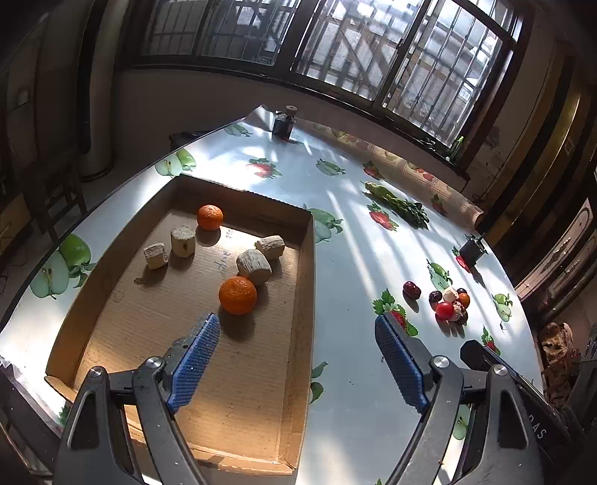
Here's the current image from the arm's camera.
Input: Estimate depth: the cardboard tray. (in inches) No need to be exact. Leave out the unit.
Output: 6
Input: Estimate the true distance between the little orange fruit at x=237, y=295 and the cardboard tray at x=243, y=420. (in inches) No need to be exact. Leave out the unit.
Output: 4
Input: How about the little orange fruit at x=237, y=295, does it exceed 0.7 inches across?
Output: Yes
